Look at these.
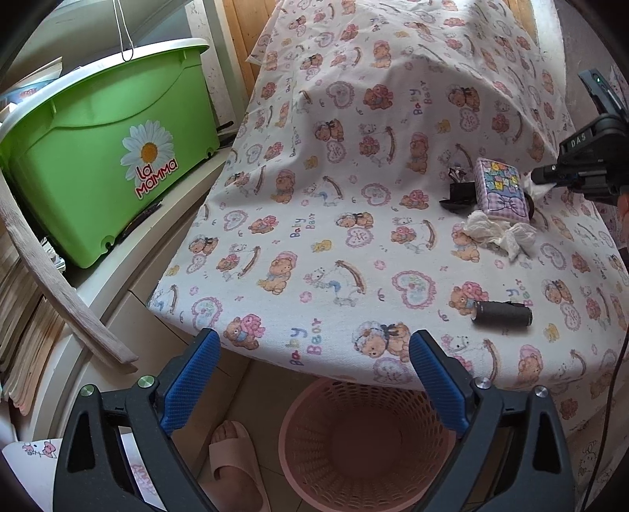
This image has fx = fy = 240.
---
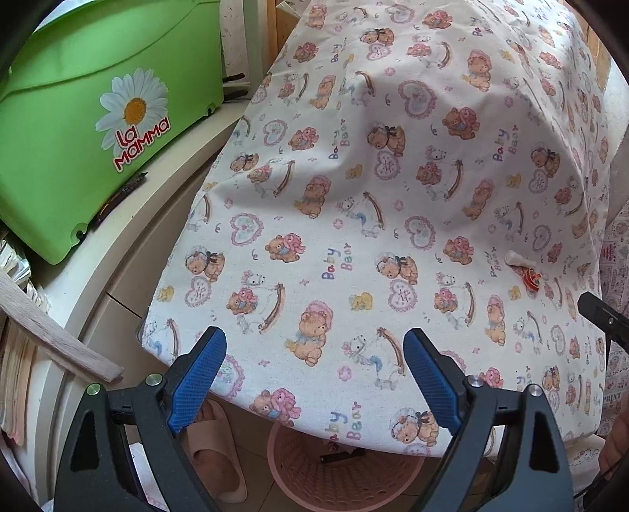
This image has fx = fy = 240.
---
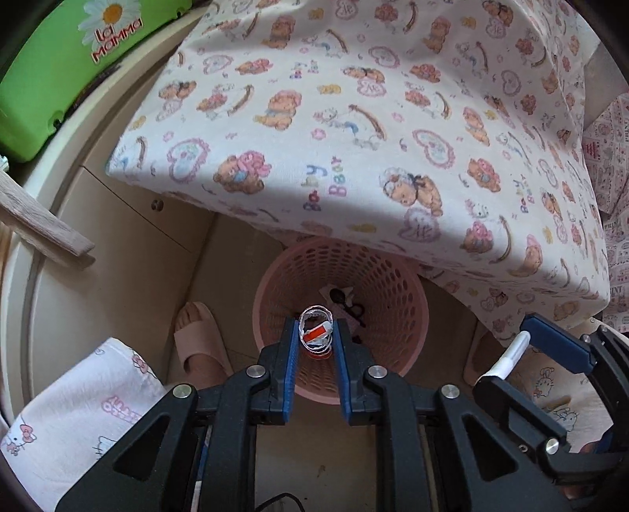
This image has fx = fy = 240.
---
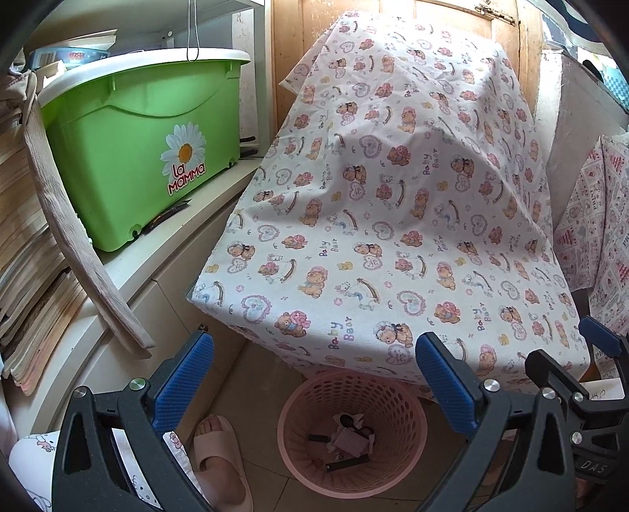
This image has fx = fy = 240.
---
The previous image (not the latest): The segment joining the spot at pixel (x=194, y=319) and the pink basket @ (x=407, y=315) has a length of 16.7 inches.
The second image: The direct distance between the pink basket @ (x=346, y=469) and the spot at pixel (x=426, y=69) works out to 26.3 inches.
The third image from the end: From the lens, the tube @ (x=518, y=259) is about 7.6 inches away.
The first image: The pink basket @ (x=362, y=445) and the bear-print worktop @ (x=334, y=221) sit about 18.1 inches from each other.
